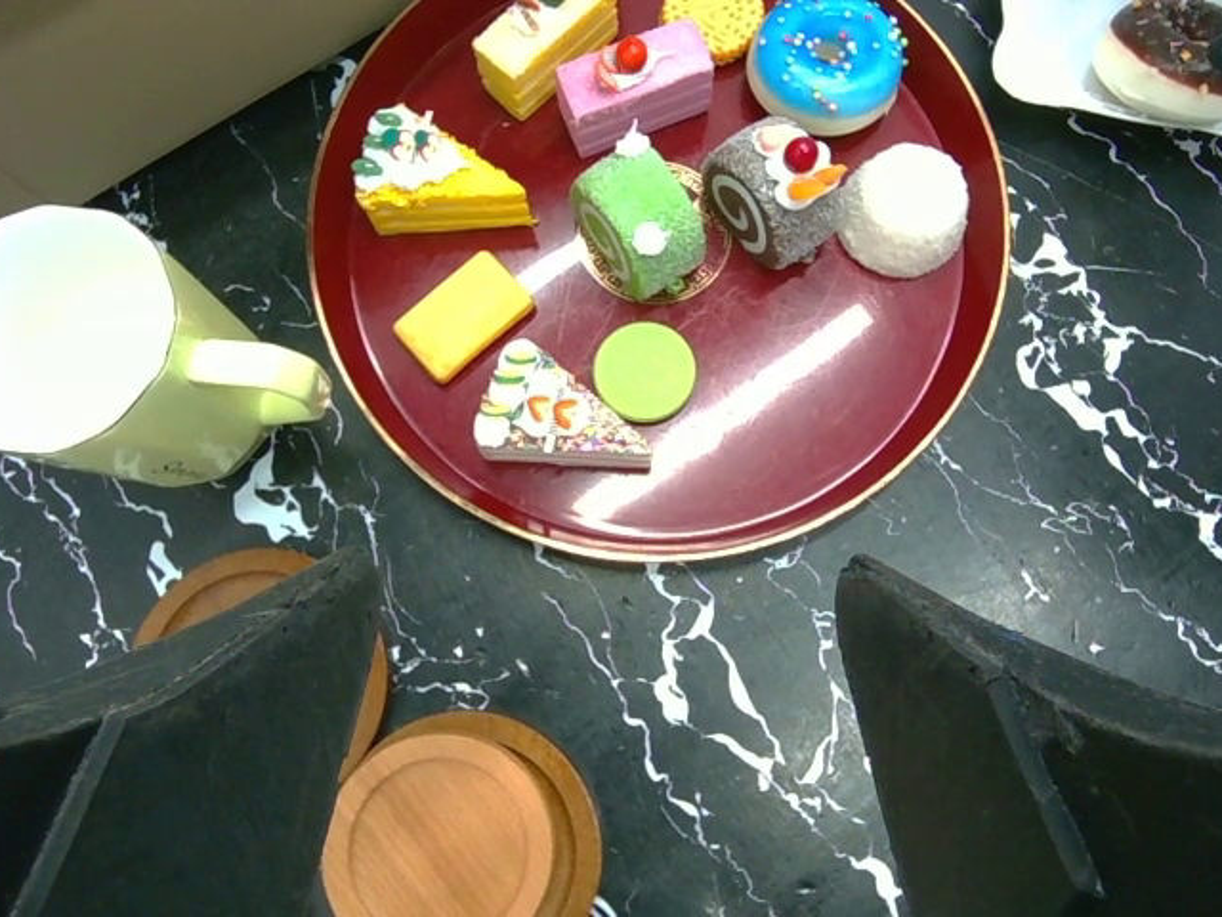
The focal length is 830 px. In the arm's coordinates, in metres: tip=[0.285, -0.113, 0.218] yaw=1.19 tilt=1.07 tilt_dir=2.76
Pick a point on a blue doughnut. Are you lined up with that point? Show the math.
Blue doughnut: at (825, 62)
Where the gripper would land if lowered vertically: (611, 602)
Error right in the image ≈ 0.093 m
Error up in the image ≈ 0.229 m
Image right, in the arm's axes = (cos(yaw), sin(yaw)) = (cos(1.19), sin(1.19)) = (0.372, 0.928)
Image up, in the arm's axes = (-sin(yaw), cos(yaw)) = (-0.928, 0.372)
Move = error right · image right + error up · image up = 0.093 · (0.372, 0.928) + 0.229 · (-0.928, 0.372) = (-0.178, 0.171) m
Goal = tip + move = (0.285, -0.113) + (-0.178, 0.171) = (0.107, 0.058) m
Length of the move = √((-0.178)² + 0.171²) = 0.247 m
Lined up (within 0.02 m)? 0.247 ≥ 0.02, so no
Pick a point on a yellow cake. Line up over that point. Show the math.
Yellow cake: at (432, 190)
Where the gripper would land if lowered vertically: (611, 602)
Error right in the image ≈ -0.076 m
Error up in the image ≈ 0.170 m
Image right, in the arm's axes = (cos(yaw), sin(yaw)) = (cos(1.19), sin(1.19)) = (0.372, 0.928)
Image up, in the arm's axes = (-sin(yaw), cos(yaw)) = (-0.928, 0.372)
Move = error right · image right + error up · image up = -0.076 · (0.372, 0.928) + 0.170 · (-0.928, 0.372) = (-0.186, -0.007) m
Goal = tip + move = (0.285, -0.113) + (-0.186, -0.007) = (0.099, -0.120) m
Length of the move = √((-0.186)² + (-0.007)²) = 0.186 m
Lined up to begin with (within 0.02 m)? 0.186 ≥ 0.02, so no
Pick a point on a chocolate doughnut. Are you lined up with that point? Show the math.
Chocolate doughnut: at (1152, 65)
Where the gripper would land if lowered vertically: (611, 602)
Error right in the image ≈ 0.237 m
Error up in the image ≈ 0.229 m
Image right, in the arm's axes = (cos(yaw), sin(yaw)) = (cos(1.19), sin(1.19)) = (0.372, 0.928)
Image up, in the arm's axes = (-sin(yaw), cos(yaw)) = (-0.928, 0.372)
Move = error right · image right + error up · image up = 0.237 · (0.372, 0.928) + 0.229 · (-0.928, 0.372) = (-0.124, 0.305) m
Goal = tip + move = (0.285, -0.113) + (-0.124, 0.305) = (0.161, 0.192) m
Length of the move = √((-0.124)² + 0.305²) = 0.329 m
Lined up (within 0.02 m)? 0.329 ≥ 0.02, so no
